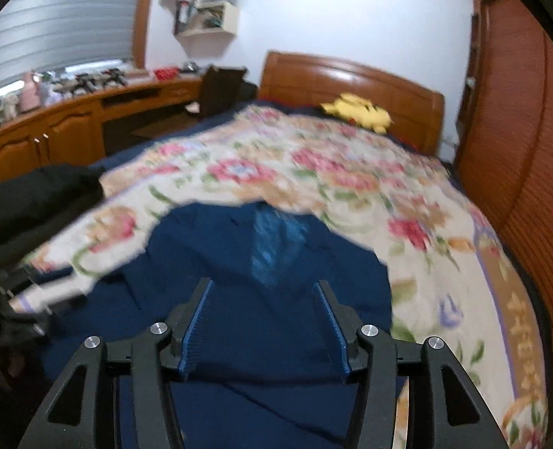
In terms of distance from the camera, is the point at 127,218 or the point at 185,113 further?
the point at 185,113

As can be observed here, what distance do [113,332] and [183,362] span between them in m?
0.272

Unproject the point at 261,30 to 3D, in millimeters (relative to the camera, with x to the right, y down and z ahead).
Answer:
(-102, -1643, 1494)

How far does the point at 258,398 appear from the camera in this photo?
0.693 feet

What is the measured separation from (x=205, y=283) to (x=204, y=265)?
250 millimetres

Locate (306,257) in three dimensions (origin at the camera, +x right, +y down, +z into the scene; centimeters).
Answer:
(5.4, 6.0, 42.6)

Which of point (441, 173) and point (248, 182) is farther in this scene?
point (441, 173)

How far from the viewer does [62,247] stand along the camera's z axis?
1.089ft

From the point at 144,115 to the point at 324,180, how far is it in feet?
4.301

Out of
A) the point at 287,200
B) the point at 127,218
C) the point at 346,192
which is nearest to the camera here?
the point at 127,218

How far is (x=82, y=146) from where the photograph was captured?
878 mm

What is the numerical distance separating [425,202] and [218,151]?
2.576 ft

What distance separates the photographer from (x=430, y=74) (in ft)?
4.091

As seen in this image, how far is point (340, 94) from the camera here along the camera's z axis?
1.515 metres

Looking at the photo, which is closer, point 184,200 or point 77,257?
point 77,257

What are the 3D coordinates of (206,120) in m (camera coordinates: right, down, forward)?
(-0.385, -0.579, 1.183)

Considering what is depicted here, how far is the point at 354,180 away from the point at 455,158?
1.047 metres

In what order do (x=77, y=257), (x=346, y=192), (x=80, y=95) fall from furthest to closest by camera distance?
(x=80, y=95)
(x=346, y=192)
(x=77, y=257)

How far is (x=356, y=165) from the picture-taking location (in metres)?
0.966

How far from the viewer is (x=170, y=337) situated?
7.0 cm

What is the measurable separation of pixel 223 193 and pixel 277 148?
0.450 m

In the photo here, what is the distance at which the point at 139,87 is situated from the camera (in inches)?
43.10

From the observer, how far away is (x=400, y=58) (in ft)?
4.204
